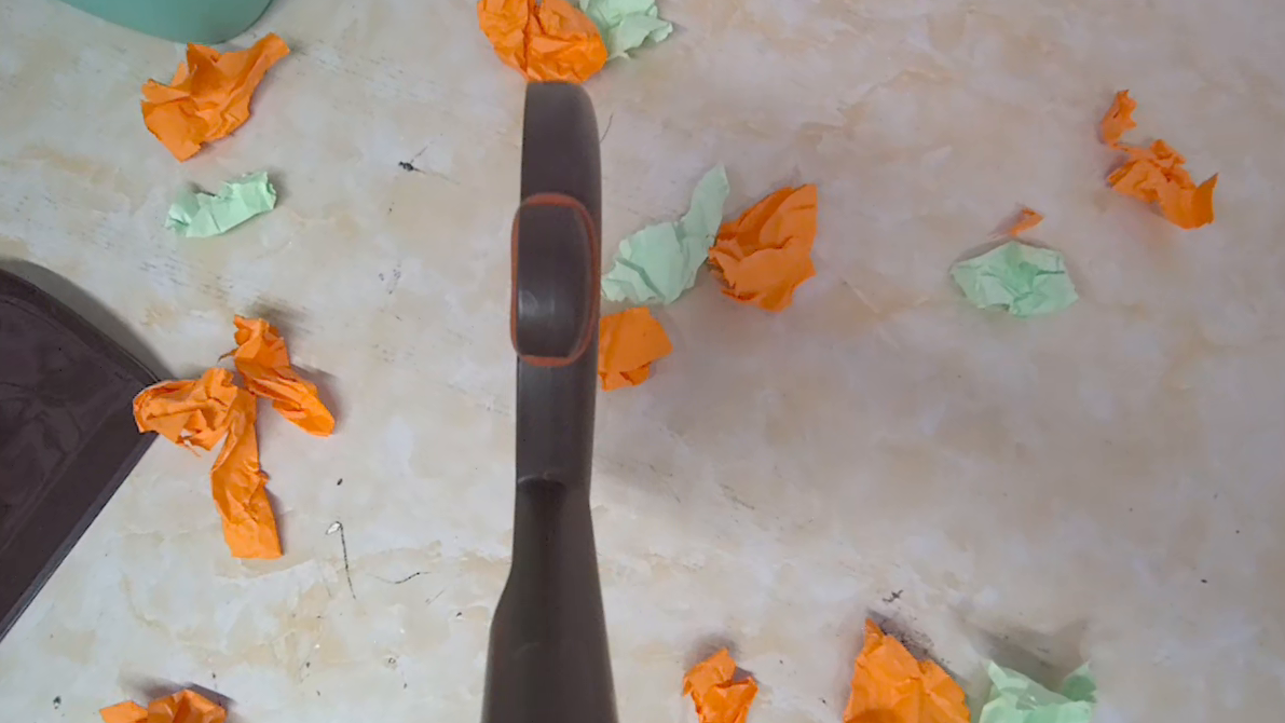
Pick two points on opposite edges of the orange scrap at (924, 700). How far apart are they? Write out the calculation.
True size ≈ 5.4 cm
Edge pixels: (851, 682), (969, 711)
Apparent size = √((969 - 851)² + (711 - 682)²) = 122 px
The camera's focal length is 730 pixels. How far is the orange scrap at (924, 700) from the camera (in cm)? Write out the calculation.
Distance = focal length · true size / apparent size = 730 · 5.4 / 122 = 32.3 cm
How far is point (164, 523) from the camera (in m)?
0.349
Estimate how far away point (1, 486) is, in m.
0.349
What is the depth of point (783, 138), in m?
0.382
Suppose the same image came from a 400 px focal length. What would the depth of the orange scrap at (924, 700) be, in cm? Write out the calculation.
Distance = focal length · true size / apparent size = 400 · 5.4 / 122 = 17.7 cm
